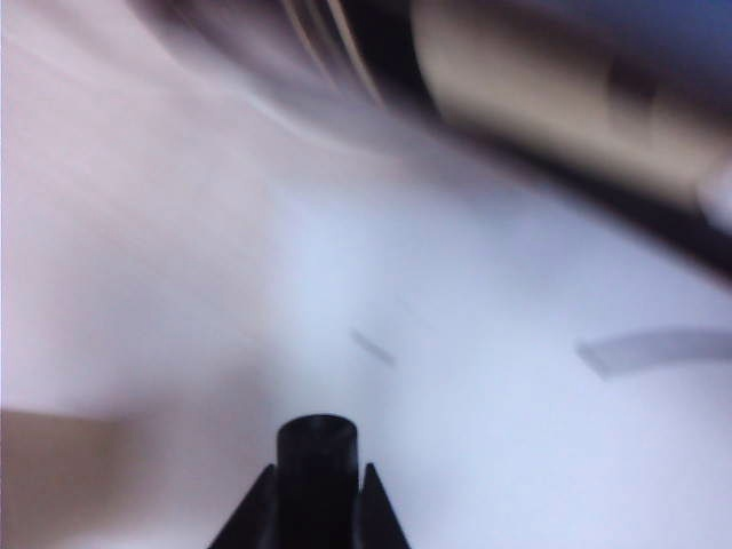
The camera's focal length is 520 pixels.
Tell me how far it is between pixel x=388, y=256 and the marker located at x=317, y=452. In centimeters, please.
Best guess: 14.1 centimeters.
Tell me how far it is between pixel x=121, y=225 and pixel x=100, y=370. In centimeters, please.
Best guess: 6.7 centimeters.
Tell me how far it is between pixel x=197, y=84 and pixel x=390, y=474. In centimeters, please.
Best guess: 19.6 centimeters.
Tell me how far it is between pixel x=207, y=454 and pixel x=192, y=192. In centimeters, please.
Best guess: 11.7 centimeters.
